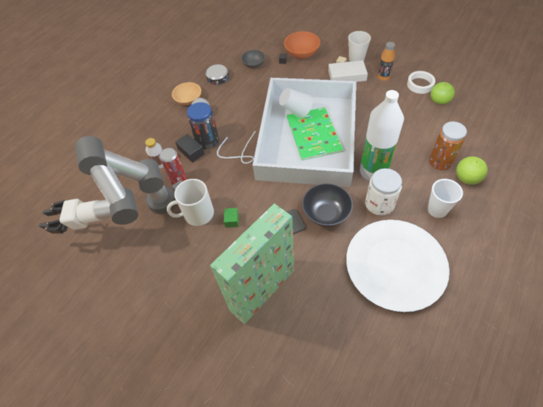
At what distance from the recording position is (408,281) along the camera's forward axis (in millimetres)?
1072

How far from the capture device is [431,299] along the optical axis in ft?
3.383

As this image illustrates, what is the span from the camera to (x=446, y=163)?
123.6 centimetres

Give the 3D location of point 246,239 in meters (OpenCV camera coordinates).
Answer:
(-0.052, 0.076, 0.851)

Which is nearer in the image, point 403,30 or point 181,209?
point 181,209

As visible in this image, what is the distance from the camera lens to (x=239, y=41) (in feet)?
5.567

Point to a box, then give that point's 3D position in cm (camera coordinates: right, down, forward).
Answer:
[189,148], at (-26.8, -18.1, 133.0)

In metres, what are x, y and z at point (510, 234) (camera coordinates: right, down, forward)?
(0.667, 0.086, 1.135)

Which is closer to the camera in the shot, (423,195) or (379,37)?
(423,195)

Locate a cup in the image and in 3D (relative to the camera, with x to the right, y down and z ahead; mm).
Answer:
(296,102), at (82, -335, 1338)

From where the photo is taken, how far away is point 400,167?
128.5 centimetres

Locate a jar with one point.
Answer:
[447, 146]

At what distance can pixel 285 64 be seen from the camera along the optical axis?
1.599 metres

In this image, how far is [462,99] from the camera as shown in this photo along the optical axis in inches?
56.49

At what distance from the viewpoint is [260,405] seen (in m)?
0.934

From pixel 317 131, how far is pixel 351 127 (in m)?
0.125

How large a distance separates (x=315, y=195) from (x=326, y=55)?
69.4 cm

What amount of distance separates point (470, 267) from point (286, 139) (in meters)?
0.682

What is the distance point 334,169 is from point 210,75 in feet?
2.146
